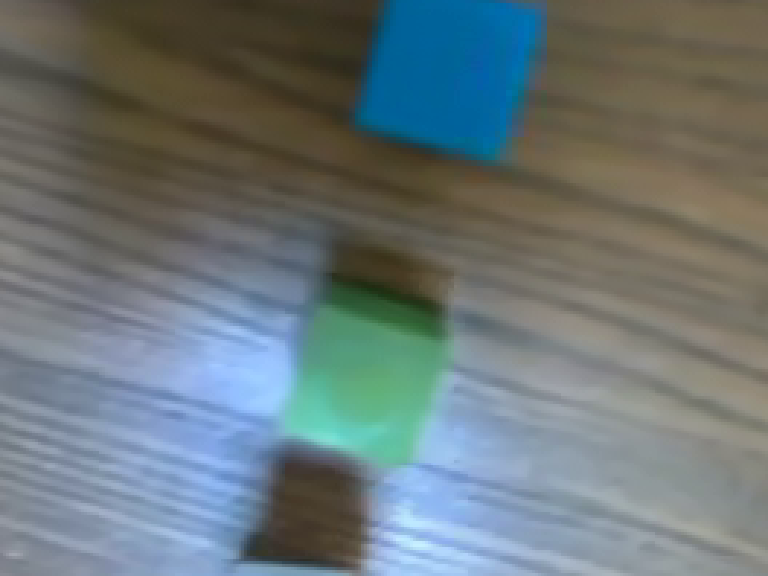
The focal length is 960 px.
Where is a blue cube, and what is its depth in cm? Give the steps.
Position in the image: (458, 33)
Endpoints: (373, 46), (525, 86)
Apparent span = √((525 - 373)² + (86 - 46)²) = 157 px
Actual span ≈ 2.6 cm
Distance = focal length × actual span / apparent span = 960 × 2.6 / 157 = 15.9 cm
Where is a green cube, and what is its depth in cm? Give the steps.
Position in the image: (373, 347)
Endpoints: (299, 349), (434, 394)
Apparent span = √((434 - 299)² + (394 - 349)²) = 142 px
Actual span ≈ 2.6 cm
Distance = focal length × actual span / apparent span = 960 × 2.6 / 142 = 17.6 cm
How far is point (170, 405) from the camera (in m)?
0.208
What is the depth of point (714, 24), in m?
0.178
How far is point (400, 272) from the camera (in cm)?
19.5
